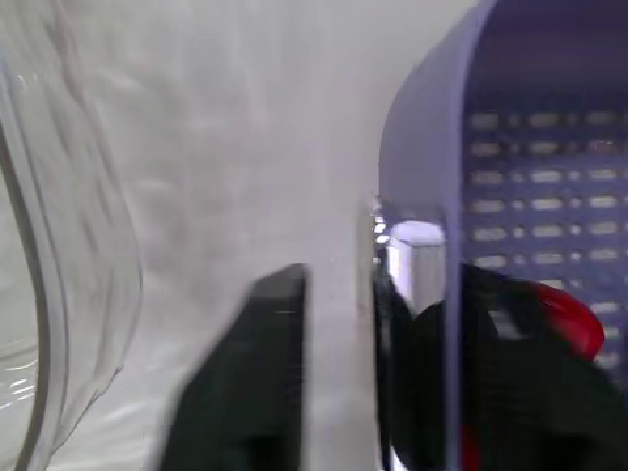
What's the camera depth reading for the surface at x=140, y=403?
13.0 centimetres
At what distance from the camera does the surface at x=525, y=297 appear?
8.0 centimetres
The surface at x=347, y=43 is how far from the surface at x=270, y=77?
2.2 centimetres
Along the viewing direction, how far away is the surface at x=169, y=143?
13.0 centimetres
